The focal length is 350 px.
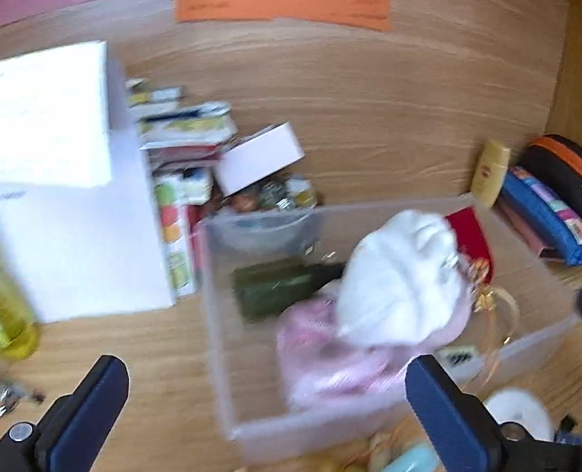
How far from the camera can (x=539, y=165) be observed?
39.0 cm

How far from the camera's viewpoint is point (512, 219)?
1.353ft

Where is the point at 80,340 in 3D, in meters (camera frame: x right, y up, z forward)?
(-0.170, -0.083, 0.234)

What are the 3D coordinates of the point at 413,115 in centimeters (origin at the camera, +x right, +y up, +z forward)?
(14.5, 14.4, 37.5)

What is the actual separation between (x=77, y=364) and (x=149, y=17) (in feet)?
0.98

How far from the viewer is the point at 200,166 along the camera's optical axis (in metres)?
0.26

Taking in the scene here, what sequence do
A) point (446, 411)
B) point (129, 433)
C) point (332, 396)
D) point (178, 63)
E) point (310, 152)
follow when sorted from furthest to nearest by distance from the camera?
point (310, 152), point (178, 63), point (129, 433), point (332, 396), point (446, 411)

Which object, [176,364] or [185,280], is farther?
[185,280]

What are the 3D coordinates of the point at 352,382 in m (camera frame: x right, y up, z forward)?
(0.030, -0.069, 0.152)

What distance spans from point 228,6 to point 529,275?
347mm

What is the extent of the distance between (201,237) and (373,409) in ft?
0.51

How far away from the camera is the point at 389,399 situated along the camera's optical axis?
0.475 feet

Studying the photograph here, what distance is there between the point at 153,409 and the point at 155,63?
287 millimetres

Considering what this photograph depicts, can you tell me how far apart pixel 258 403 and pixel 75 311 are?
17.4 cm

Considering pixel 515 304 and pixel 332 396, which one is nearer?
pixel 332 396

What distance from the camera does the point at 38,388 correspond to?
0.19 metres

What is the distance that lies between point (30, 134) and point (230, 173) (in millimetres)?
168

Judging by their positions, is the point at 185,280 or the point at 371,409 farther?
the point at 185,280

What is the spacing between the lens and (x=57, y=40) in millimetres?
224

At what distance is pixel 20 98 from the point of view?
0.391 feet

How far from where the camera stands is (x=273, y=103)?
12.92 inches

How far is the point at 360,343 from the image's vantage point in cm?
16.2

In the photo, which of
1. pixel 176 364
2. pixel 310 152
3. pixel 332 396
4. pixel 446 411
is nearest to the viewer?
pixel 446 411
